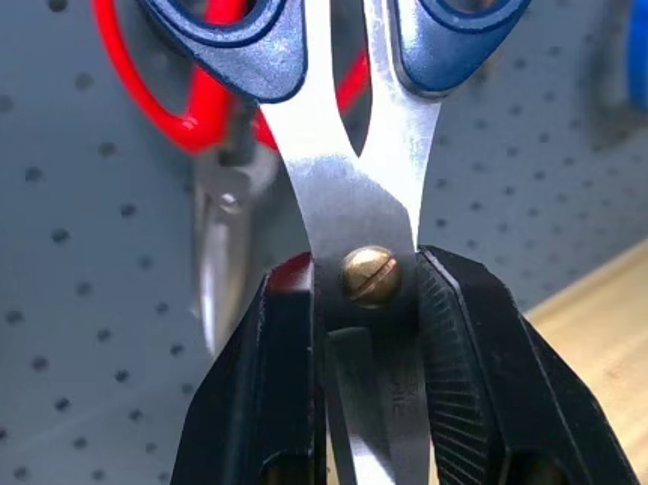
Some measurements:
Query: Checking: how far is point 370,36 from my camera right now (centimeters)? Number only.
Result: 8.7
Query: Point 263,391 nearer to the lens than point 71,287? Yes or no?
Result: Yes
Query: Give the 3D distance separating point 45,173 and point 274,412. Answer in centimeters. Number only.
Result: 15.7
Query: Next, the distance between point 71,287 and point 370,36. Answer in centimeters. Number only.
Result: 17.1
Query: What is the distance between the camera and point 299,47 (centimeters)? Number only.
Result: 8.4
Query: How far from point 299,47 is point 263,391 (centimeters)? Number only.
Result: 4.8
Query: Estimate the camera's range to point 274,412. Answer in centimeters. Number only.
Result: 6.5
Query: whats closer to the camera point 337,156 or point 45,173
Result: point 337,156
